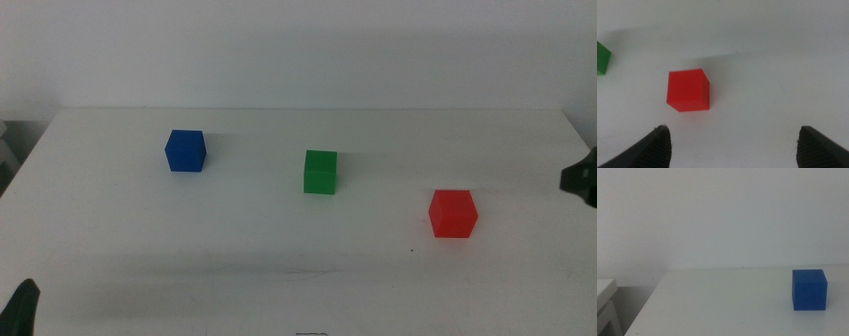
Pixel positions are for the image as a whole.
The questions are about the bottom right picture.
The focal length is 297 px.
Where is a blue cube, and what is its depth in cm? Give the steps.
Location: (809, 288)
Opposite edges: (810, 269), (810, 310)
Size in the image = 310 − 269 = 41 px
Actual size ≈ 6.8 cm
Distance from the camera = focal length × actual size ÷ size in the image = 297 × 6.8 ÷ 41 = 49.3 cm
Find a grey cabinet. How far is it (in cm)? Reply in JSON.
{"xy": [597, 327], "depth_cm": 58.1}
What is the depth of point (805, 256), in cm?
63.3
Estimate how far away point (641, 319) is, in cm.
49.5
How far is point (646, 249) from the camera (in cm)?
64.0
